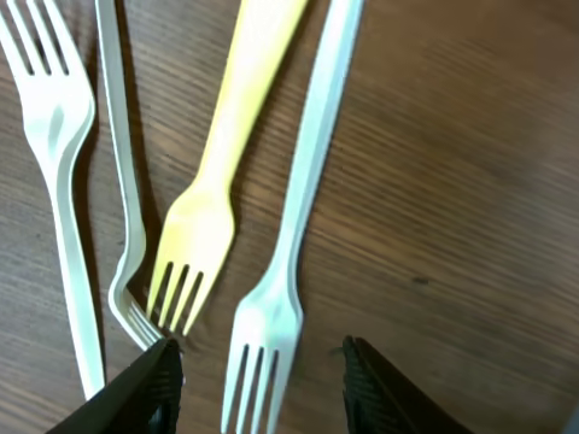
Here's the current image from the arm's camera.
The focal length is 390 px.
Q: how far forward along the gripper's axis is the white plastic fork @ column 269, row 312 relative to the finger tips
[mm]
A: around 53 mm
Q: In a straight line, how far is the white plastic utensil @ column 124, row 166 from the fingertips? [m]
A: around 0.090 m
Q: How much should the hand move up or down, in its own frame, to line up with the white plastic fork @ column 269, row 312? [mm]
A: 31 mm down
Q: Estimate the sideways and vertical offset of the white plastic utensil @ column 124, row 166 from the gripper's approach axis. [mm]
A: 52 mm to the left, 25 mm up
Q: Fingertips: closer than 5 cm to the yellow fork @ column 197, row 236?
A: no
